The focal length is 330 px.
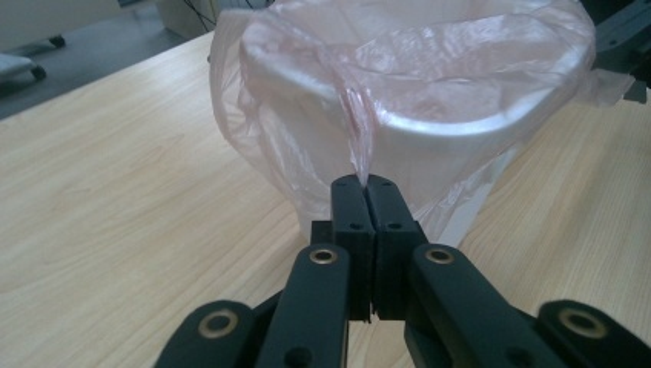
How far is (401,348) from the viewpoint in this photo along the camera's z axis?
0.204 metres

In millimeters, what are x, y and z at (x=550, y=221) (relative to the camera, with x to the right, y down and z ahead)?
(178, 30, 263)

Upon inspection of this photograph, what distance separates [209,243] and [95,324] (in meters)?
0.088

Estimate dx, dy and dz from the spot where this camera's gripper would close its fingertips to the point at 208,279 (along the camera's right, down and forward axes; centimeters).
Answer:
(-9.5, 6.2, 12.5)

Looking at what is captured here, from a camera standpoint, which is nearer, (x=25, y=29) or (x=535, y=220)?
(x=535, y=220)

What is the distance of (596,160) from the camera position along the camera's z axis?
307 millimetres

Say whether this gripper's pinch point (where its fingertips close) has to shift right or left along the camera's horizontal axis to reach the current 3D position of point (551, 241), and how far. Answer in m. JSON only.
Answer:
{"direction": "right", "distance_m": 0.162}

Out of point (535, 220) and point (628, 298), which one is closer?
point (628, 298)

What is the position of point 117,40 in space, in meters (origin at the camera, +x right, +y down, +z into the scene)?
(-1.173, -0.807, 1.854)

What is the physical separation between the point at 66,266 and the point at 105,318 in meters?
0.063

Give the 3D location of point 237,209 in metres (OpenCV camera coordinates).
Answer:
(-0.075, 0.021, 0.282)

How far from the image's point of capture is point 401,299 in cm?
7.9

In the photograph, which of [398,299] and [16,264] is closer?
[398,299]

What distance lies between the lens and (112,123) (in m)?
0.370

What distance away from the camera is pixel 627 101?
1.200 feet

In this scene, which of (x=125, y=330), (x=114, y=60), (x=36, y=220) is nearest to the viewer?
(x=125, y=330)

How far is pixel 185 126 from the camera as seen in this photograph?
1.184 ft

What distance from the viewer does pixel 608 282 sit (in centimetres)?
22.9

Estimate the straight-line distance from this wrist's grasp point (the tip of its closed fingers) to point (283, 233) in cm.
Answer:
15.9

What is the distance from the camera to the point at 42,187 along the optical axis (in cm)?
30.6

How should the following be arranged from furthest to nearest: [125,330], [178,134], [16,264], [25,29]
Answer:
[25,29]
[178,134]
[16,264]
[125,330]

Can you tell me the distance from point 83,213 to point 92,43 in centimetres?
205.3

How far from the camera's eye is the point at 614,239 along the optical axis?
0.251 m

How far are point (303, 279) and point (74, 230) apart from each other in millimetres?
293

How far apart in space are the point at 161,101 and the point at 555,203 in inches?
16.51

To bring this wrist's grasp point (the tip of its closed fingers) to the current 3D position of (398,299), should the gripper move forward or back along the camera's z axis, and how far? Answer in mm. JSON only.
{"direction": "back", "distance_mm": 34}

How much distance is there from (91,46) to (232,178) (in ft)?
6.788
